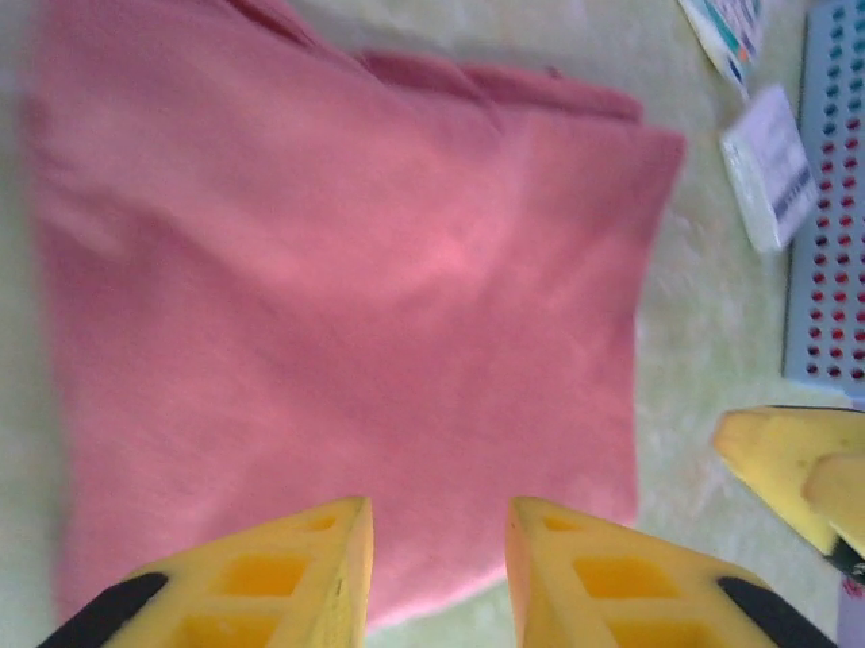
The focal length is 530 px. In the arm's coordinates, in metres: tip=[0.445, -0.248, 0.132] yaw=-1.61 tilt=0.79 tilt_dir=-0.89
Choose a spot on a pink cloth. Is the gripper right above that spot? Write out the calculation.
Pink cloth: at (341, 276)
Spot straight below the gripper: (282, 416)
Gap right in the picture ≈ 0.018 m
Gap up in the picture ≈ 0.043 m
Picture right, in the arm's axes = (cos(yaw), sin(yaw)) = (cos(-1.61), sin(-1.61)) = (-0.039, -0.999)
Picture up, in the arm's axes = (-sin(yaw), cos(yaw)) = (0.999, -0.039)
Move = gap right × picture right + gap up × picture up = 0.018 × (-0.039, -0.999) + 0.043 × (0.999, -0.039) = (0.042, -0.020) m
Target = tip + move = (0.445, -0.248) + (0.042, -0.020) = (0.487, -0.268) m
Length of the move = √(0.042² + (-0.020)²) = 0.047 m
Lined up (within 0.02 m)? 0.047 ≥ 0.02, so no
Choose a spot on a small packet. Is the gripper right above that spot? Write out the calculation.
Small packet: at (764, 151)
Spot straight below the gripper: (282, 416)
Gap right in the picture ≈ 0.337 m
Gap up in the picture ≈ 0.142 m
Picture right, in the arm's axes = (cos(yaw), sin(yaw)) = (cos(-1.61), sin(-1.61)) = (-0.039, -0.999)
Picture up, in the arm's axes = (-sin(yaw), cos(yaw)) = (0.999, -0.039)
Move = gap right × picture right + gap up × picture up = 0.337 × (-0.039, -0.999) + 0.142 × (0.999, -0.039) = (0.129, -0.342) m
Target = tip + move = (0.445, -0.248) + (0.129, -0.342) = (0.574, -0.590) m
Length of the move = √(0.129² + (-0.342)²) = 0.366 m
Lined up (within 0.02 m)? 0.366 ≥ 0.02, so no
